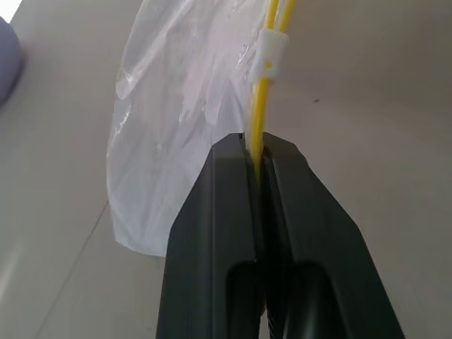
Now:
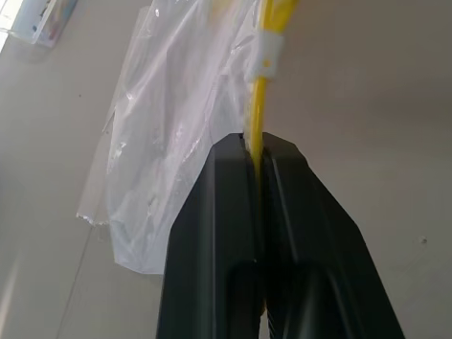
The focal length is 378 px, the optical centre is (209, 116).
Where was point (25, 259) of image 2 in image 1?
[68, 145]
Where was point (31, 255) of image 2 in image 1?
[74, 143]
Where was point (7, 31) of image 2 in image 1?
out of view
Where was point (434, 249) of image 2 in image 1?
out of view
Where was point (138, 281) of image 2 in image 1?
hidden
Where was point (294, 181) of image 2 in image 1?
on the gripper
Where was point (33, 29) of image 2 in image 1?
out of view
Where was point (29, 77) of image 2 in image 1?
out of view
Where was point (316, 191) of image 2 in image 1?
on the gripper
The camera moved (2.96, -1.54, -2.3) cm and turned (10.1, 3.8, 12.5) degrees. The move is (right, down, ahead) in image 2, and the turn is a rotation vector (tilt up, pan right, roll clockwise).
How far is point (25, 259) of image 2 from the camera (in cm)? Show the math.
In image 1: (68, 145)
Lens distortion: small
With the camera's turn undone = (68, 145) rotated by (-10.1, -3.8, -12.5) degrees = (51, 250)
Shift in x = 51 - 25 = 26 px
Pixels from centre = 51 - 209 = -158 px
Depth = (focal length · move right - pixels from centre · move ahead) / shift = (378 · 2.96 - (-158) · (-2.3)) / 26 = (1118.88 - 363.4) / 26 = 755.48 / 26 = 29.1 cm
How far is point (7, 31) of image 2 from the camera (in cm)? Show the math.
In image 1: out of view, so can't triangulate
Estimated depth ≈ 45.3 cm
